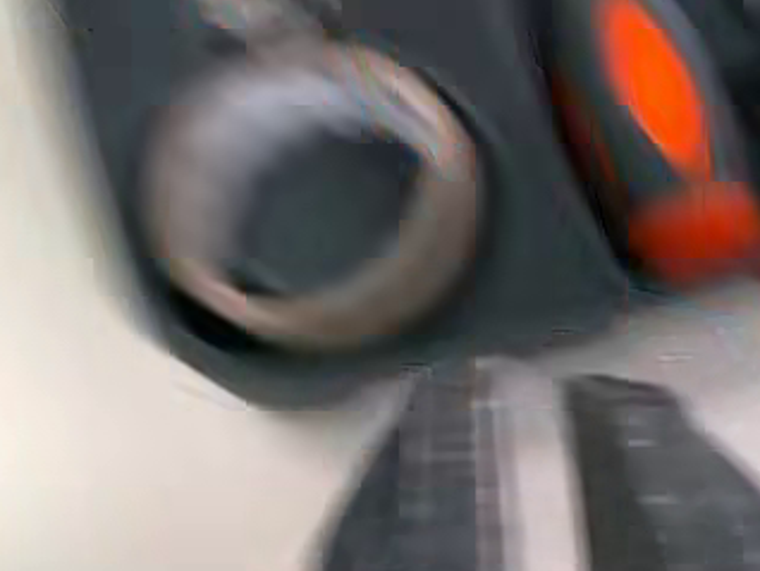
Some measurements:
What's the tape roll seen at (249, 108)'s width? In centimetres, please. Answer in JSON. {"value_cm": 5.6}
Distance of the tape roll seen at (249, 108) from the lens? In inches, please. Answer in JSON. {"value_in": 6.4}
